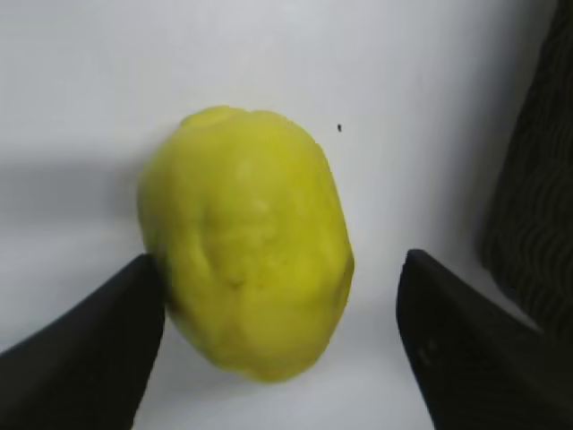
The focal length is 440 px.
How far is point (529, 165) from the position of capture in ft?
0.48

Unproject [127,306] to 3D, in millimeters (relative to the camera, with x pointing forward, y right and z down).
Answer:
(97, -35, 24)

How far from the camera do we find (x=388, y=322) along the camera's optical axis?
0.18m

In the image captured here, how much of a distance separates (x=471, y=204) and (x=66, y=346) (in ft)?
0.50

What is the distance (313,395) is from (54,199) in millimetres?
123

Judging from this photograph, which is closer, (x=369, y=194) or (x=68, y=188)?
(x=68, y=188)

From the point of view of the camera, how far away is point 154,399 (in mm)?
165

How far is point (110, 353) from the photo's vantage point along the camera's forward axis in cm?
8.9

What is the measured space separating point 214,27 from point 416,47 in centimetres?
7.3

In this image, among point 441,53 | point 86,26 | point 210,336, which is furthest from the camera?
point 441,53

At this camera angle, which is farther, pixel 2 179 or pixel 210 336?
pixel 2 179

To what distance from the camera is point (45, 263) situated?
0.15 meters

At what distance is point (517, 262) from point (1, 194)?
16.5 centimetres

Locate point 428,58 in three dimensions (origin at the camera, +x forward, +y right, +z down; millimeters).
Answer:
(162, 51, -51)

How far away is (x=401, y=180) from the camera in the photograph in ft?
0.56

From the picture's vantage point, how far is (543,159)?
13.8cm

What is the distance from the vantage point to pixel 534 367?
0.226 ft
